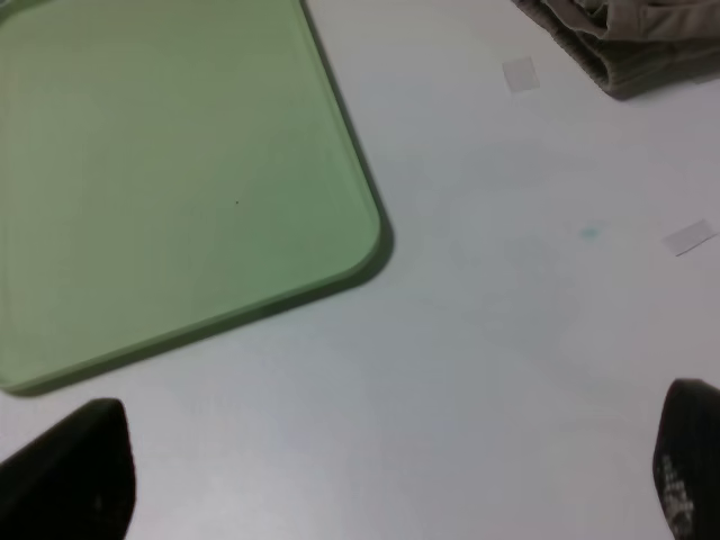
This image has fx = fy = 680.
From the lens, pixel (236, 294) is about 0.420 meters away.
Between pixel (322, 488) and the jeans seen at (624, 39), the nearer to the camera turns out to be pixel (322, 488).
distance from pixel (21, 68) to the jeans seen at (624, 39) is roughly 0.462 meters
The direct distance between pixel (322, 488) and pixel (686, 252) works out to 0.240 meters.
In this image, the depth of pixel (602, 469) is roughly 0.338 meters.
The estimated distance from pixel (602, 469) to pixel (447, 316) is 0.113 meters.
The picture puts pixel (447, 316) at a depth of 0.393 meters.
